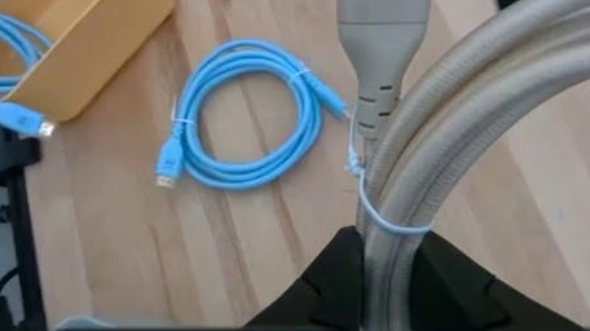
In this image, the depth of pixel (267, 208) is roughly 35.6 cm.
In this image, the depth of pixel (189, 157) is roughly 37.0 cm.
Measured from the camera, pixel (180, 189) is 38.0 cm away.
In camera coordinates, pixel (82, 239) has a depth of 39.1 cm.
